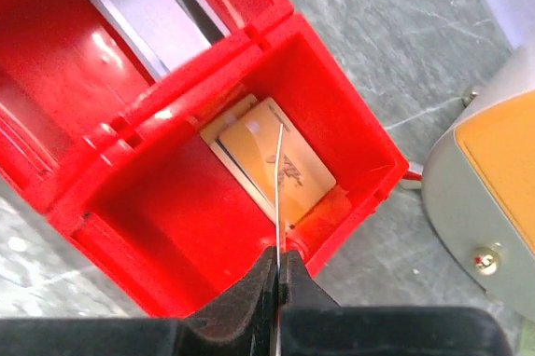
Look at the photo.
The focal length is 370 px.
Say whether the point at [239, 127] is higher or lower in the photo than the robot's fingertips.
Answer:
In the photo, the point at [239, 127] appears higher than the robot's fingertips.
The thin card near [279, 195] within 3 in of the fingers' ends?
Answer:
No.
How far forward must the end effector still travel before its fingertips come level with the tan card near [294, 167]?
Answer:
The tan card near [294, 167] is 12.4 cm ahead.
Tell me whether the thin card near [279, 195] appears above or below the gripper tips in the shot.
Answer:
The thin card near [279, 195] appears above the gripper tips in the shot.
